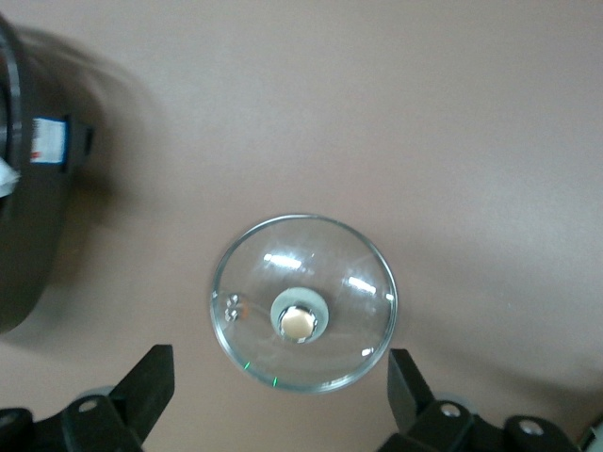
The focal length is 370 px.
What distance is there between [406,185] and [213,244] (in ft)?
0.836

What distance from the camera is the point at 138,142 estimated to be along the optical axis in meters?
0.459

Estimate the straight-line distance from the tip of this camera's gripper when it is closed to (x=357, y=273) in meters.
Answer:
0.312

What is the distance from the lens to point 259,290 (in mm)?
477

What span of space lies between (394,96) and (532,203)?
213mm

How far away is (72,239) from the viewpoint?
0.483m

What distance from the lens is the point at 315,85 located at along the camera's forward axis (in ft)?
1.432

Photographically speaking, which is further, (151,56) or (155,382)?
(151,56)

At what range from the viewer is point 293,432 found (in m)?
0.504

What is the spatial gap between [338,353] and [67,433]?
1.373ft

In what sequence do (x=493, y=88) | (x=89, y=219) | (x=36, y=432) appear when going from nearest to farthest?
(x=36, y=432)
(x=493, y=88)
(x=89, y=219)

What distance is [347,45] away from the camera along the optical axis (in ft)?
1.404

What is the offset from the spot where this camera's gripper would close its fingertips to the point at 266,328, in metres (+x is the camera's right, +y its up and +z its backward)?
(-0.040, -0.068, -0.319)

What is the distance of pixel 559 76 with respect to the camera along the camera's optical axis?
1.376ft

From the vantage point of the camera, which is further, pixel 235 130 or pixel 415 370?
pixel 235 130

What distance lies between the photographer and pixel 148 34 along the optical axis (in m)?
0.439

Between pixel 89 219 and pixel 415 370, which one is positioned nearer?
pixel 415 370

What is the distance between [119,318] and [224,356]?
0.503 feet

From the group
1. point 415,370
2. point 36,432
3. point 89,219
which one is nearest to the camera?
point 36,432

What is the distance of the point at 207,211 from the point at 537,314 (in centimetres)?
44.0

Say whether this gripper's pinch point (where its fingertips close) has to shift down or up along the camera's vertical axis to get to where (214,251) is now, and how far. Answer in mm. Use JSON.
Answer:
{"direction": "up", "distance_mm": 34}

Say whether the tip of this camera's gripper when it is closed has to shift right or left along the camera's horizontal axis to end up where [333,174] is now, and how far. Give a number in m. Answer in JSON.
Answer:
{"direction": "right", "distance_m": 0.046}

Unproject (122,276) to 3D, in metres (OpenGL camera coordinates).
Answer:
(-0.244, -0.062, -0.486)

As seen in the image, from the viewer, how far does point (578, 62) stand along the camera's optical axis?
0.416 m

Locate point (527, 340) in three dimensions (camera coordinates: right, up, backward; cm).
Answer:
(28.6, -14.2, -46.6)

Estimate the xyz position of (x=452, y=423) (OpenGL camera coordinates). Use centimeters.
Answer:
(4.1, -5.3, -9.9)

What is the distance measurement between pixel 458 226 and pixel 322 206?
170mm
